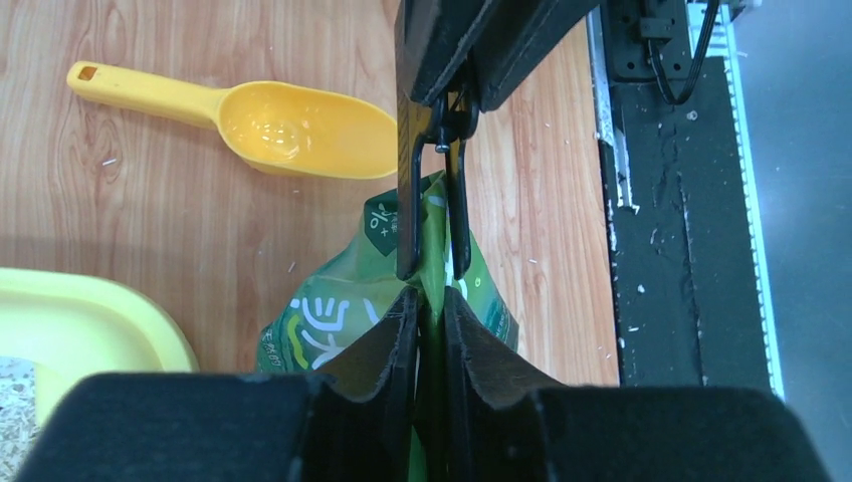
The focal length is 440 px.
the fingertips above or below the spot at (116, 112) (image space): Below.
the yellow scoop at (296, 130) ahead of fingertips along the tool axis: 16.4cm.
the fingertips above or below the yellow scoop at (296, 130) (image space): Below.
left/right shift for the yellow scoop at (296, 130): Left 9.2cm.
